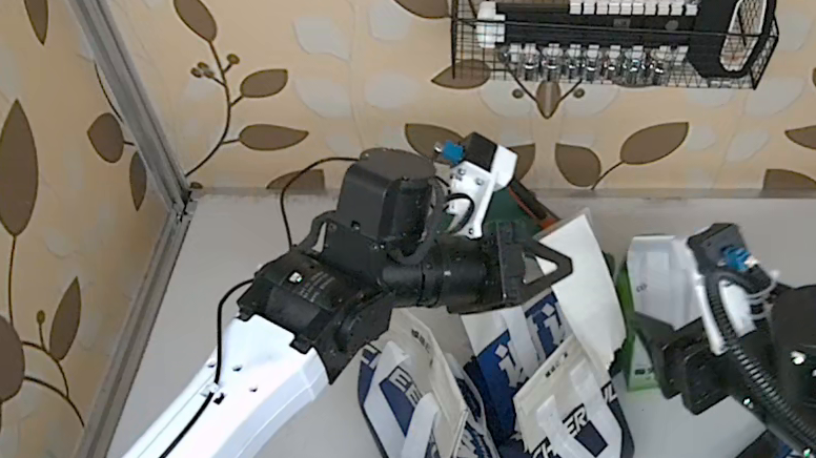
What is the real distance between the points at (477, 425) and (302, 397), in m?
0.352
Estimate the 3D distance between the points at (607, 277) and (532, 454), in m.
0.198
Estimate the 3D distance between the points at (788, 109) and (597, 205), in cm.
31.4
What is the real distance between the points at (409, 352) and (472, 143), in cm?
24.5
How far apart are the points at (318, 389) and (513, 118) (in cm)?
71.5
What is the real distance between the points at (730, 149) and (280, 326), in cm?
90.2
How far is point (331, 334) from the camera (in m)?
0.497
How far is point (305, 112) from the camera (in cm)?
115.1
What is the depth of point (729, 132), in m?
1.176
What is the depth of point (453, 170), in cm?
64.9
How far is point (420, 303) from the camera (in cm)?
60.0
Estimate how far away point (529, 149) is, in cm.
119.8
